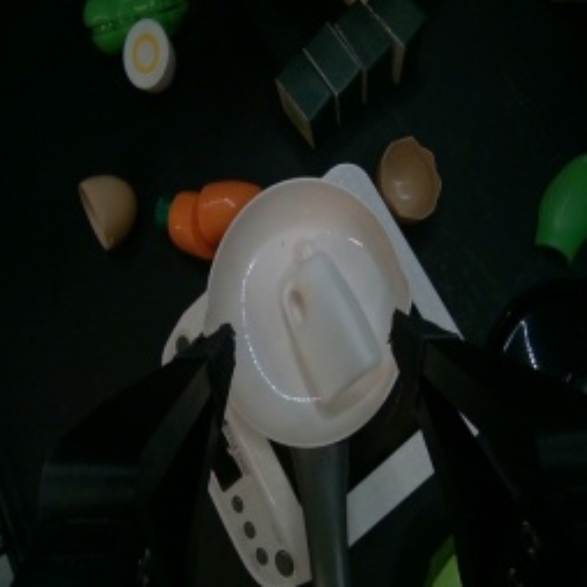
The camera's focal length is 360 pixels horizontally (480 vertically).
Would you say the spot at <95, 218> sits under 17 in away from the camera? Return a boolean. true
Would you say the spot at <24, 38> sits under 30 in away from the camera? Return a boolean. true
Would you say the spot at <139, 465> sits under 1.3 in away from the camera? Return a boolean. false
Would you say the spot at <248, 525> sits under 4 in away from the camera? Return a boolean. false
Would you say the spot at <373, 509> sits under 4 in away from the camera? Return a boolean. false
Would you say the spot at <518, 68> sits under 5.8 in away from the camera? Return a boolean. false
